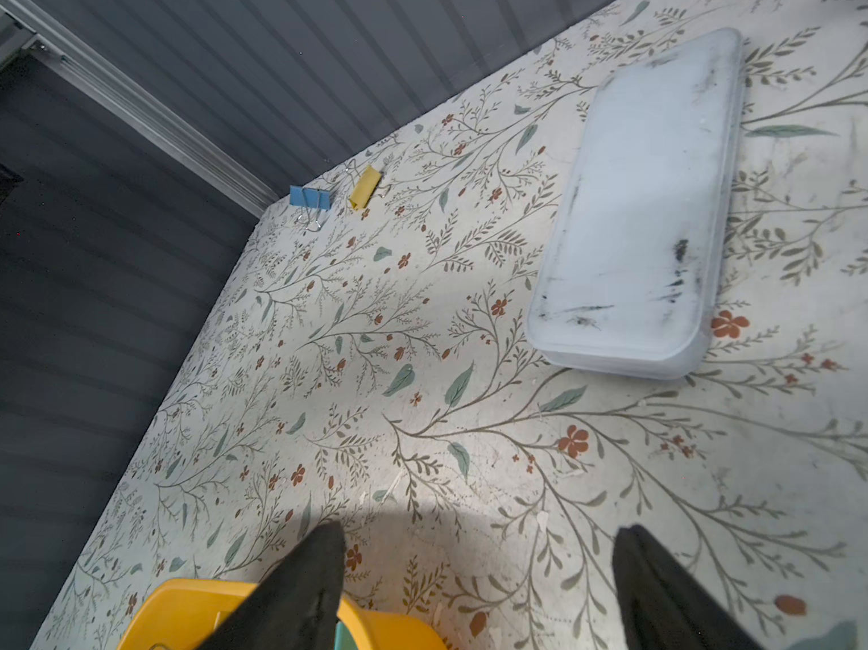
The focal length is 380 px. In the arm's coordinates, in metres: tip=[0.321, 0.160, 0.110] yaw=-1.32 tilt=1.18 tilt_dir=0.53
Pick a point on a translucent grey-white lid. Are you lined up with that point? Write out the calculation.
Translucent grey-white lid: pixel (639, 217)
Going straight down, the gripper lands at: (615, 579)
Offset right in the picture ≈ 0.052 m
Offset up in the picture ≈ 0.144 m
Picture right, in the arm's axes = (cos(yaw), sin(yaw)) = (cos(-1.32), sin(-1.32)) = (0.248, -0.969)
Picture up, in the arm's axes = (-sin(yaw), cos(yaw)) = (0.969, 0.248)
Move = offset right × picture right + offset up × picture up = 0.052 × (0.248, -0.969) + 0.144 × (0.969, 0.248) = (0.152, -0.015) m
New position = tip + move = (0.321, 0.160) + (0.152, -0.015) = (0.473, 0.145) m
Length of the move = √(0.152² + (-0.015)²) = 0.153 m
Lined up (within 0.02 m)? 0.153 ≥ 0.02, so no
